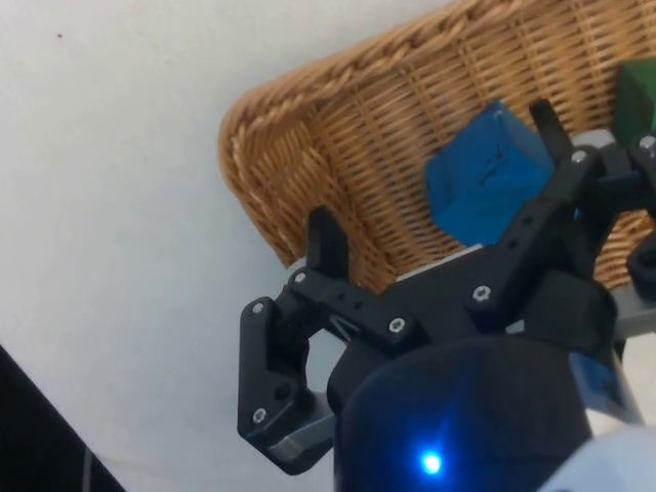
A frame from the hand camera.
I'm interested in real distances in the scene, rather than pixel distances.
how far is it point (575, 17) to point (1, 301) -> 40.3 centimeters
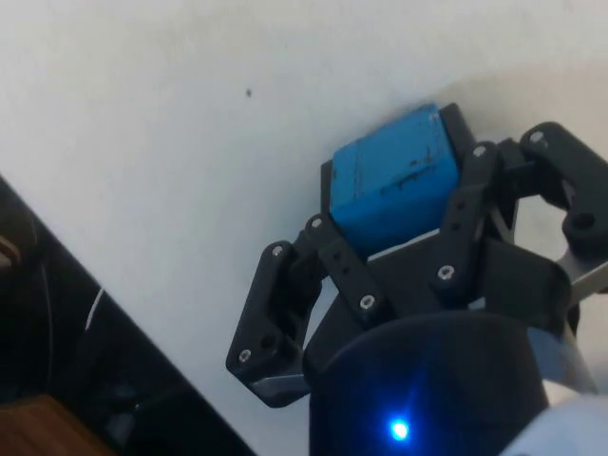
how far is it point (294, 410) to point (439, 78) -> 27.1 centimeters
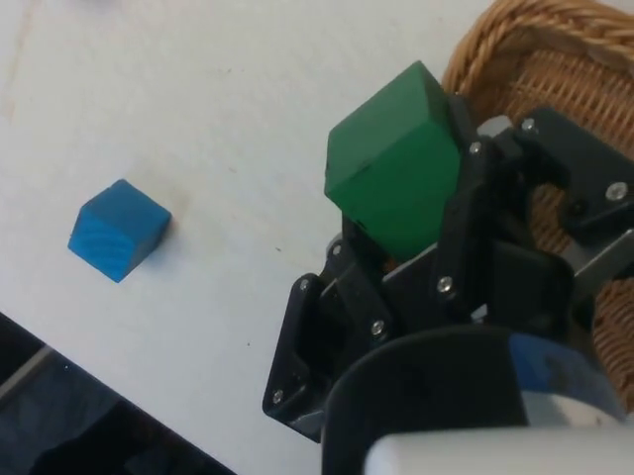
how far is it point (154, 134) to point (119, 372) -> 28.7 centimeters
